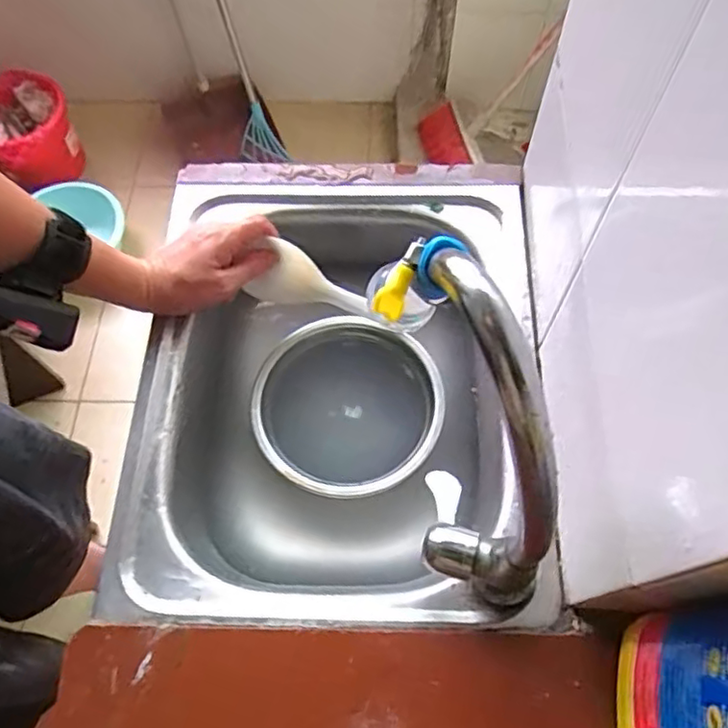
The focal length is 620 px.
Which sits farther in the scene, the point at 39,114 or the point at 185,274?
the point at 39,114

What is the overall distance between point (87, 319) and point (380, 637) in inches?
47.52

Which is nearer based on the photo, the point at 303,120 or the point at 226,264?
the point at 226,264

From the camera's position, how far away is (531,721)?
38.6 cm

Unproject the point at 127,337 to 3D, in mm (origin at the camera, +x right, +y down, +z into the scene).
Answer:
(-537, -60, 1409)

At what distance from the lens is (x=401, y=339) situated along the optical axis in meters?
0.584

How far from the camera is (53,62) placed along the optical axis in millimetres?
1618

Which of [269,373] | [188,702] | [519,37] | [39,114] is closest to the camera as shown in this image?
[188,702]

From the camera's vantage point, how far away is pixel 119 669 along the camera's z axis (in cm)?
40.1

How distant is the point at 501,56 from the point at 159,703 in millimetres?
1348

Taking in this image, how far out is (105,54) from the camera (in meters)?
1.570

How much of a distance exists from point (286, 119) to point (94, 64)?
0.547 m

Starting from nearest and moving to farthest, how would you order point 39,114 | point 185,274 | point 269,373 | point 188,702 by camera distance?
point 188,702
point 185,274
point 269,373
point 39,114

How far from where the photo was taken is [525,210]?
58.0 cm

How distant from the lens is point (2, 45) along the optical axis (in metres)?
1.611

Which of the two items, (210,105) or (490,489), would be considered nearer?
(490,489)

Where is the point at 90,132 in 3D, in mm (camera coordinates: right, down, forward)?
(-733, -622, 1668)

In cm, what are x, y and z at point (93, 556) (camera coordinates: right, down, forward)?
(-44.0, 31.3, 101.2)

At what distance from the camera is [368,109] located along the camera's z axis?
171.9 cm

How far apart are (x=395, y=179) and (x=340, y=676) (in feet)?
1.406

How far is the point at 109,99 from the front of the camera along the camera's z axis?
164.9 cm

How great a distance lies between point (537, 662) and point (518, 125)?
57.12 inches

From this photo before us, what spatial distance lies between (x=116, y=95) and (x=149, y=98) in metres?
0.093
